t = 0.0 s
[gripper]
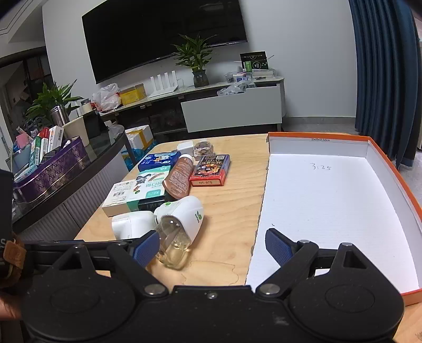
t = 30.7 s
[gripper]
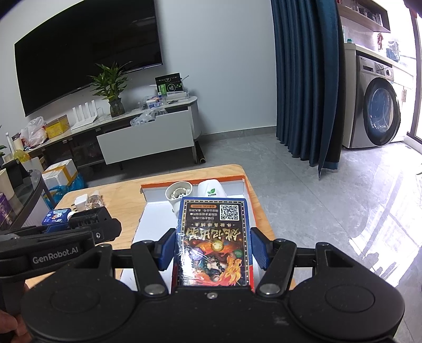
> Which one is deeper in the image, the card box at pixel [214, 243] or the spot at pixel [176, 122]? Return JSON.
{"answer": "spot at pixel [176, 122]"}
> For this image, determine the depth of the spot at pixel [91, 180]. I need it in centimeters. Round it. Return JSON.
{"answer_cm": 136}
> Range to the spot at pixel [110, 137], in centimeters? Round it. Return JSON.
{"answer_cm": 106}
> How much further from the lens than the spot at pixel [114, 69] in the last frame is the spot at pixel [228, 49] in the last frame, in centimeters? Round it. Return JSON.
{"answer_cm": 21}
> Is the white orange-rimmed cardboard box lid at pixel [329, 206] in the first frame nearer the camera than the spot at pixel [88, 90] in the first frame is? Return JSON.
{"answer": true}
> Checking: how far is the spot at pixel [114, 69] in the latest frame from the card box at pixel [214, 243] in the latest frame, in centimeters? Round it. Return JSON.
{"answer_cm": 138}
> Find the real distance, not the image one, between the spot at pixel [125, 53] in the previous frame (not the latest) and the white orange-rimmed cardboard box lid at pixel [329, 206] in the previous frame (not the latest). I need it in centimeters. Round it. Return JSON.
{"answer_cm": 177}
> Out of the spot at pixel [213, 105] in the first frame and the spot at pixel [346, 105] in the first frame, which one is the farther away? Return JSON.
{"answer": "spot at pixel [346, 105] in the first frame"}
